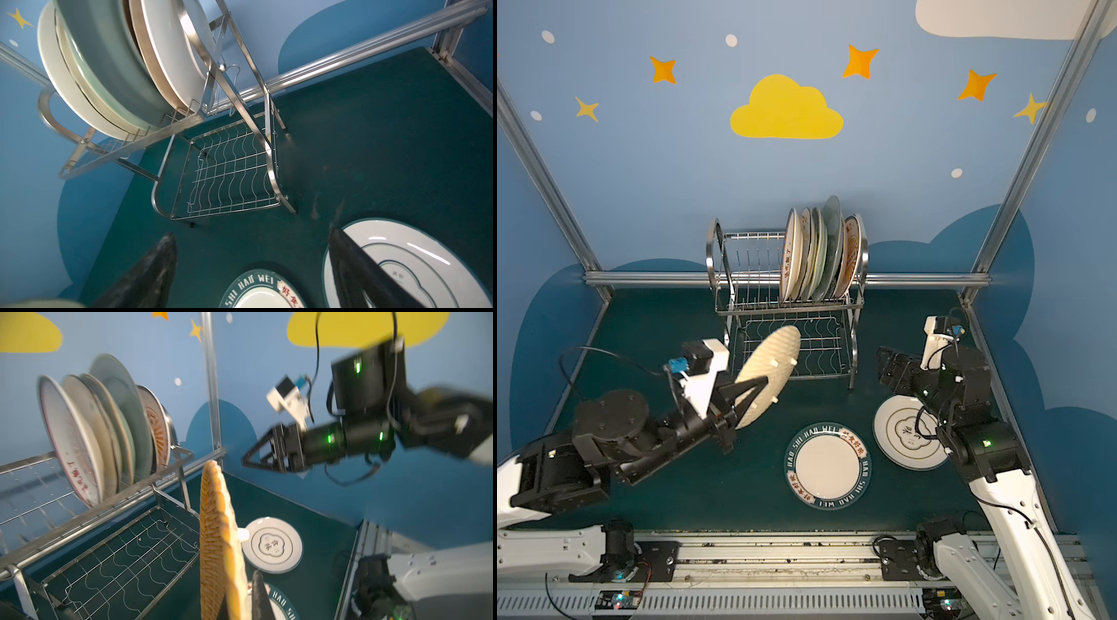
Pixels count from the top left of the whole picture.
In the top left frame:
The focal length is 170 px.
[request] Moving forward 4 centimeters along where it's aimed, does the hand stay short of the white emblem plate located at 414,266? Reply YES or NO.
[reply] YES.
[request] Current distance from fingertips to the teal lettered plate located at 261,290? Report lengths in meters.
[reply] 0.336
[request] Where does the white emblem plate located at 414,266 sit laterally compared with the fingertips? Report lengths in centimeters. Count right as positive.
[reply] 25.9
